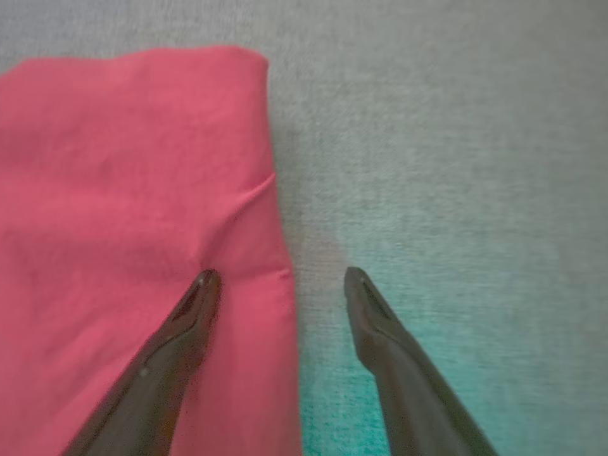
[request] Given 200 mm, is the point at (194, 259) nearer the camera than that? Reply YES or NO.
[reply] YES
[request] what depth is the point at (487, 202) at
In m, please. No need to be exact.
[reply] 0.11 m
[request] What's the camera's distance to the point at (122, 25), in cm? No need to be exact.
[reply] 14 cm
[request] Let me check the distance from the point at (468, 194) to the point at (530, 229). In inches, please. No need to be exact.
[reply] 1 in
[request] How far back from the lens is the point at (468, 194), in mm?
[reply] 114 mm
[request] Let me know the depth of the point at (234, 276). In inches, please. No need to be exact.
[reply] 4 in
